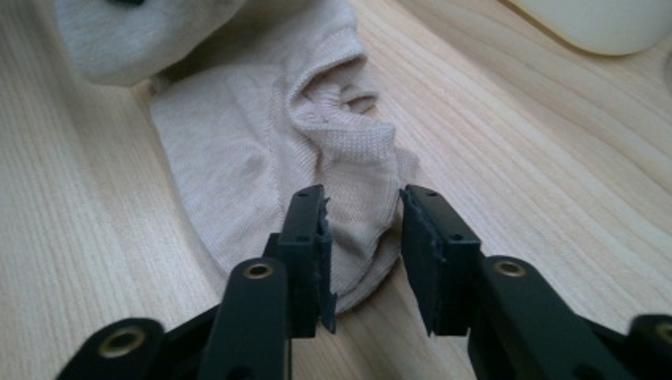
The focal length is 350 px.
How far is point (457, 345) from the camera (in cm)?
10.2
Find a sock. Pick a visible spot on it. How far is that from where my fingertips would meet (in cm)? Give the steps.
Where the fingertips would meet: at (362, 210), depth ≈ 11.2 cm
Sock: at (262, 159), depth ≈ 11.1 cm
Ahead = object depth − fingertip depth = 11.1 − 11.2 = -0.1 cm
Right of the fingertips ≈ -3.2 cm
Down from the fingertips ≈ -1.6 cm
Distance = √(ahead² + right² + down²) = √((-0.1)² + (-3.2)² + (-1.6)²) = 3.6 cm
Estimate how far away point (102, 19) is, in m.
0.108
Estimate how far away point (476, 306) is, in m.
0.069
